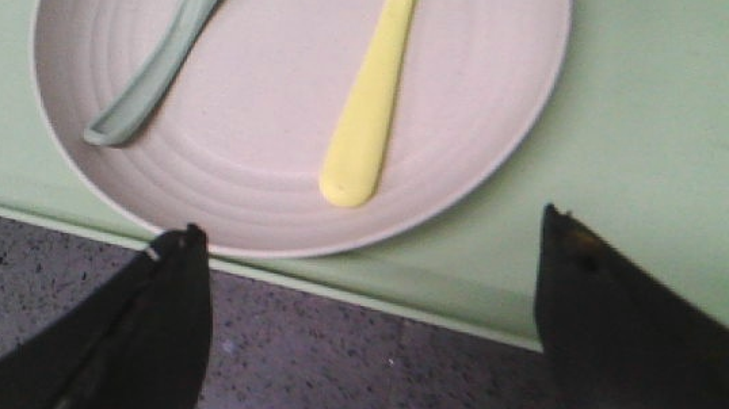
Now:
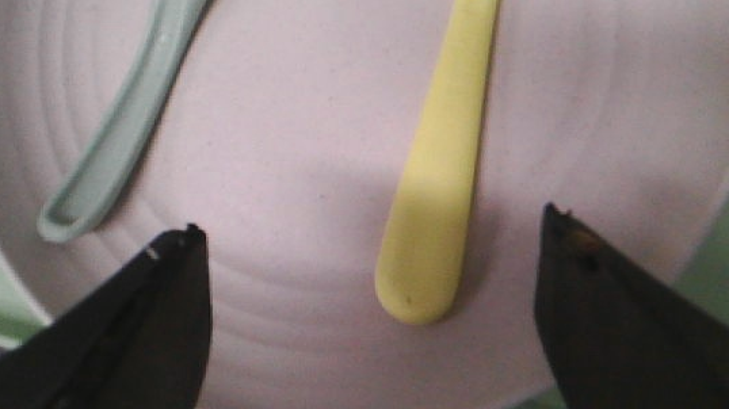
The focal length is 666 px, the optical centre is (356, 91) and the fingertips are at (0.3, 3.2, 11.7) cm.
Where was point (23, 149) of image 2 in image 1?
[75, 91]
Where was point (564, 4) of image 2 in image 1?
[454, 15]
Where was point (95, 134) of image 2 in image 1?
[127, 85]
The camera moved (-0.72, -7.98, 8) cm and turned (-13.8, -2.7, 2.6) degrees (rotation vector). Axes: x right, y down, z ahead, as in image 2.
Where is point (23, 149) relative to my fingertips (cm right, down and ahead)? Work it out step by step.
Same point in image 1: (75, 91)
Lens distortion: small
Corrected for the turn = (75, 91) rotated by (13.8, 2.7, -2.6) degrees = (101, -59)
Parallax in y = -59 − 149 = -208 px
Pixels from centre = -59 − 91 = -150 px
Depth = (focal length × move down − pixels from centre × move ahead) ÷ parallax = (666 × (-7.98) − (-150) × 8) ÷ (-208) = (-5314.68 − (-1200)) ÷ (-208) = -4114.68 ÷ (-208) = 19.8 cm
Right of the camera = (x − centre x) × depth ÷ focal length = (23 − 356) × 19.8 ÷ 666 = -9.9 cm
Down from the camera = (y − centre y) × depth ÷ focal length = (149 − 91) × 19.8 ÷ 666 = 1.7 cm
Offset = (right, down, depth) − fingertips = (-9.9, 1.7, 19.8) − (0.3, 3.2, 11.7) = (-10.2, -1.5, 8.1) cm
Between the fingers? no
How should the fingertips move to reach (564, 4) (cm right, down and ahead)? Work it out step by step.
Same point in image 1: (454, 15)
Lens distortion: small
Corrected for the turn = (454, 15) rotated by (13.8, 2.7, -2.6) degrees = (486, -162)
Parallax in y = -162 − 4 = -166 px
Pixels from centre = -162 − 91 = -253 px
Depth = (focal length × move down − pixels from centre × move ahead) ÷ parallax = (666 × (-7.98) − (-253) × 8) ÷ (-166) = (-5314.68 − (-2024)) ÷ (-166) = -3290.68 ÷ (-166) = 19.8 cm
Right of the camera = (x − centre x) × depth ÷ focal length = (564 − 356) × 19.8 ÷ 666 = 6.2 cm
Down from the camera = (y − centre y) × depth ÷ focal length = (4 − 91) × 19.8 ÷ 666 = -2.6 cm
Offset = (right, down, depth) − fingertips = (6.2, -2.6, 19.8) − (0.3, 3.2, 11.7) = (5.9, -5.8, 8.1) cm
Between the fingers? no
